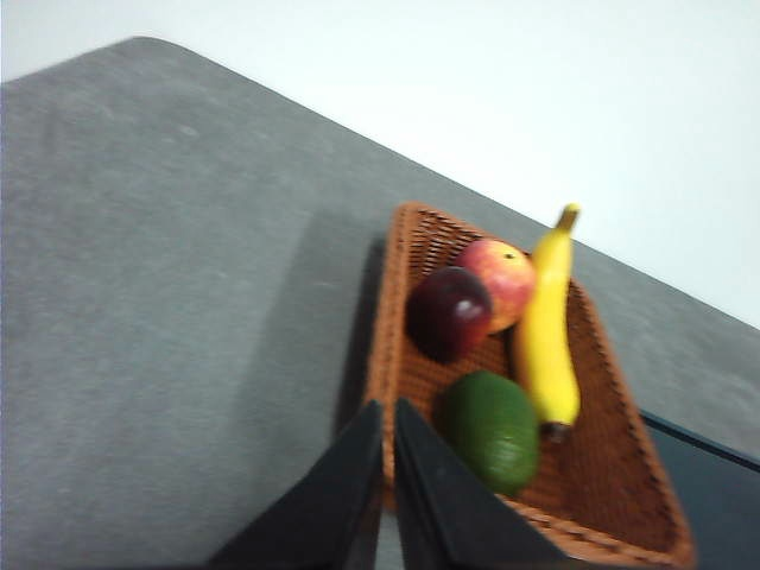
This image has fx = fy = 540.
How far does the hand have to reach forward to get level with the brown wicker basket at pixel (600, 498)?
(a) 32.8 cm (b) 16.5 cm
b
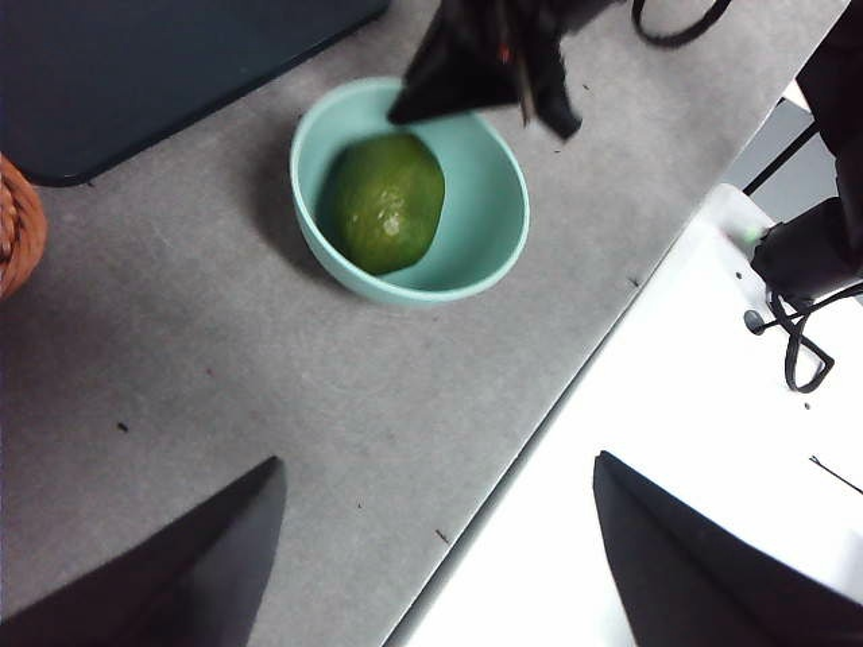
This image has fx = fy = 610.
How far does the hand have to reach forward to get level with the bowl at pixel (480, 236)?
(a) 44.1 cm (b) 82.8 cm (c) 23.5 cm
c
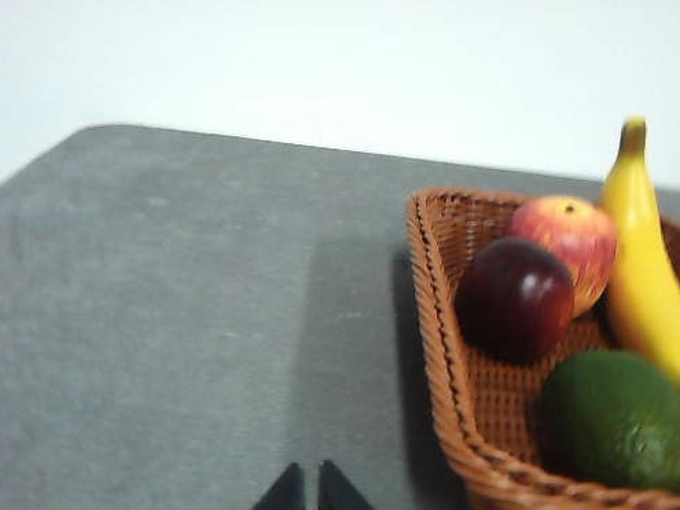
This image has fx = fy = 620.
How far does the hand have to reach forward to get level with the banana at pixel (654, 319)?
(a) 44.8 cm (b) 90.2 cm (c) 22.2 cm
c
